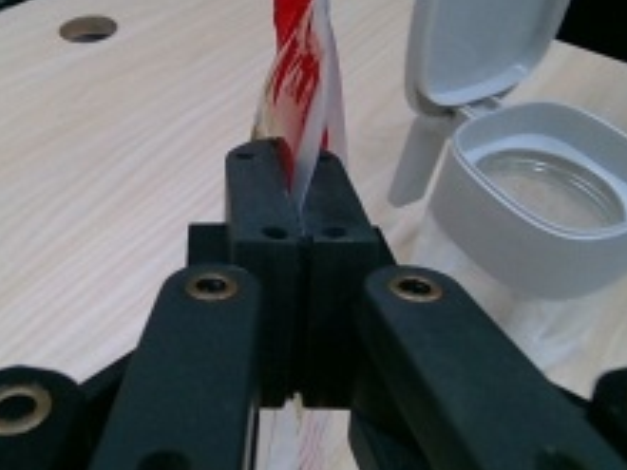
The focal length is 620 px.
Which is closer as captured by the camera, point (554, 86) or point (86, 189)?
point (86, 189)

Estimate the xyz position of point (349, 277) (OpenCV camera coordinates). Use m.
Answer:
(0.005, 0.006, 0.086)

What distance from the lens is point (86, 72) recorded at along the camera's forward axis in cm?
45.1

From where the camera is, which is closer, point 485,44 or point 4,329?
point 485,44

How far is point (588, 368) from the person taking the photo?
313 millimetres

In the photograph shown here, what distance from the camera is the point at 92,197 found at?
14.09 inches

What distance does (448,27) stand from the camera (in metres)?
0.25

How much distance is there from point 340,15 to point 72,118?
0.26 metres

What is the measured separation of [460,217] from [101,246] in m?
0.19

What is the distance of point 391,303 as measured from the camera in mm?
75

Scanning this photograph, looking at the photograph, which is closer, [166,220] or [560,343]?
[560,343]

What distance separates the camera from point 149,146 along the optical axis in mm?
395

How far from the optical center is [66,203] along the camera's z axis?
352mm

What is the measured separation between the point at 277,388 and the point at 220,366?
2.7 centimetres

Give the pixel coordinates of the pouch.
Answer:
(297, 35)

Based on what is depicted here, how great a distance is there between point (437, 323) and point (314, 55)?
58 millimetres

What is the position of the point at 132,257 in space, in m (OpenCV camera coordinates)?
(-0.099, 0.012, 0.329)

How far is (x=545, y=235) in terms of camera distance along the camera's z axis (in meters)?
0.23
